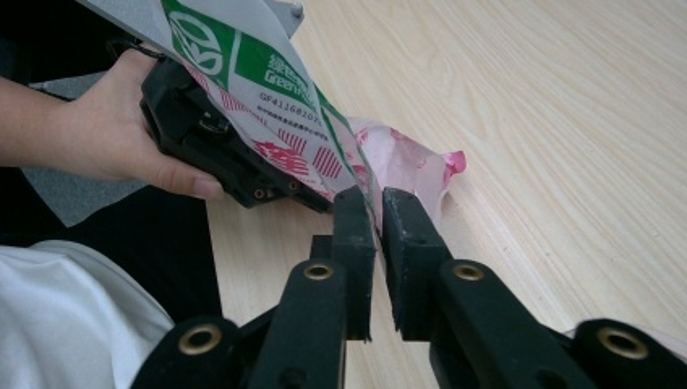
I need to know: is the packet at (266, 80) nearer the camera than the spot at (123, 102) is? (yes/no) yes
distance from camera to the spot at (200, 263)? About 342 mm.
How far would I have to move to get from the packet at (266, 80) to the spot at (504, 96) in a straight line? Around 293 mm.
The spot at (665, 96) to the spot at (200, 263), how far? Approximately 459 mm.
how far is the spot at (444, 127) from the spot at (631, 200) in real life About 150 mm, straight-line.
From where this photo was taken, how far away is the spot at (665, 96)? Roughly 317 mm from the viewpoint.
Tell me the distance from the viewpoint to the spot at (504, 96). Roughly 326 mm from the viewpoint.
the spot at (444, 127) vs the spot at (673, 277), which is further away The spot at (444, 127) is further away.
